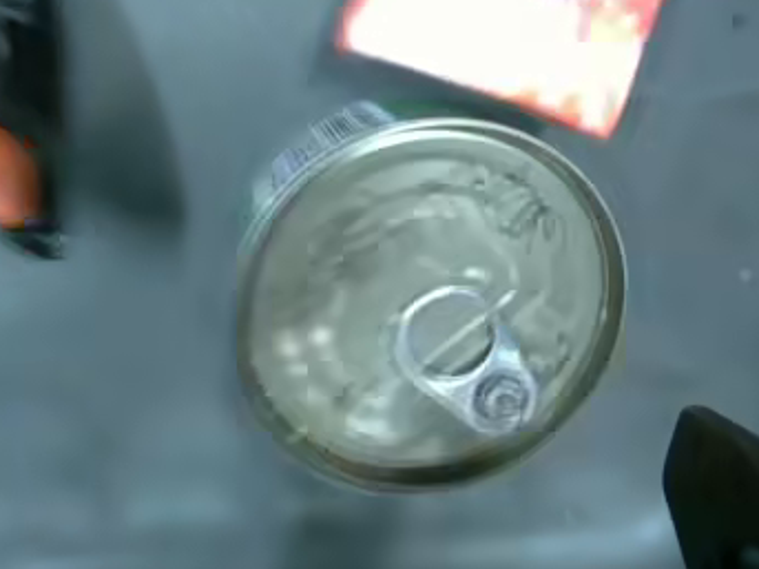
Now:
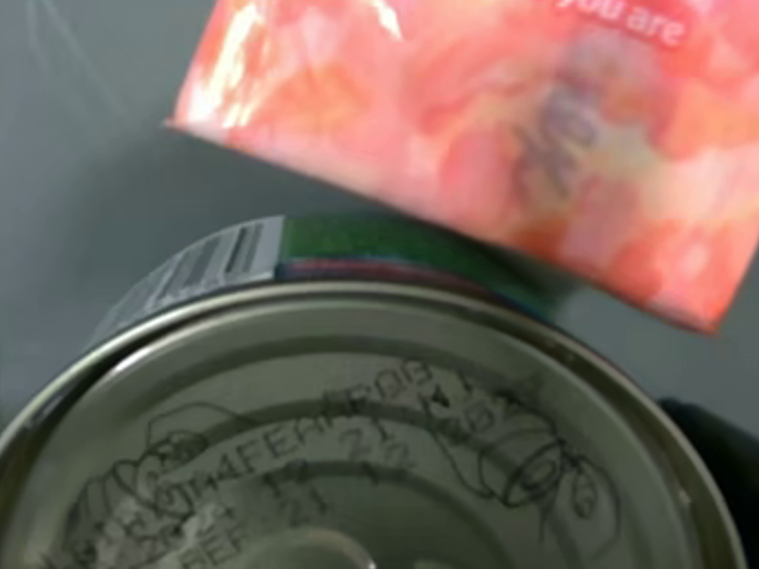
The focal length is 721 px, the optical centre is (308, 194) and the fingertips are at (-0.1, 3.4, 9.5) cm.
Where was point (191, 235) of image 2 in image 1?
[314, 117]
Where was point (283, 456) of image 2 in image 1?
[401, 216]
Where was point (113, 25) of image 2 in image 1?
out of view
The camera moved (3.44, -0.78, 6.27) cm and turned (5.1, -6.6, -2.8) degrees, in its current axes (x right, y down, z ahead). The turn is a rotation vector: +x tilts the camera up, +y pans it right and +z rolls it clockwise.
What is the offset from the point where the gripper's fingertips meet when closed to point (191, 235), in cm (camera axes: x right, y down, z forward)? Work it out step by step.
In image 1: (314, 117)
Lens distortion: small
Without the rotation = (314, 117) rotated by (-5.1, 6.6, 2.8) degrees = (399, 184)
Parallax in x = 399 - 191 = 208 px
Pixels from centre = 399 - 308 = 91 px
Depth = (focal length * move right - pixels from centre * move ahead) / parallax = (721 * 3.44 - 91 * 6.27) / 208 = (2480.24 - 570.57) / 208 = 1909.67 / 208 = 9.2 cm
Right of the camera = (x - centre x) * depth / focal length = (191 - 308) * 9.2 / 721 = -1.5 cm
Down from the camera = (y - centre y) * depth / focal length = (235 - 194) * 9.2 / 721 = 0.5 cm
Offset = (right, down, depth) - fingertips = (-1.5, 0.5, 9.2) - (-0.1, 3.4, 9.5) = (-1.4, -2.9, -0.3) cm
Between the fingers? no
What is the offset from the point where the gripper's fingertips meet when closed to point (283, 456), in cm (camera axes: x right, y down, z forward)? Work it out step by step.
In image 1: (401, 216)
Lens distortion: small
Without the rotation = (401, 216) rotated by (-5.1, 6.6, 2.8) degrees = (485, 289)
Parallax in x = 485 - 283 = 202 px
Pixels from centre = 485 - 308 = 177 px
Depth = (focal length * move right - pixels from centre * move ahead) / parallax = (721 * 3.44 - 177 * 6.27) / 202 = (2480.24 - 1109.79) / 202 = 1370.45 / 202 = 6.8 cm
Right of the camera = (x - centre x) * depth / focal length = (283 - 308) * 6.8 / 721 = -0.2 cm
Down from the camera = (y - centre y) * depth / focal length = (456 - 194) * 6.8 / 721 = 2.5 cm
Offset = (right, down, depth) - fingertips = (-0.2, 2.5, 6.8) - (-0.1, 3.4, 9.5) = (-0.1, -0.9, -2.7) cm
Between the fingers? no
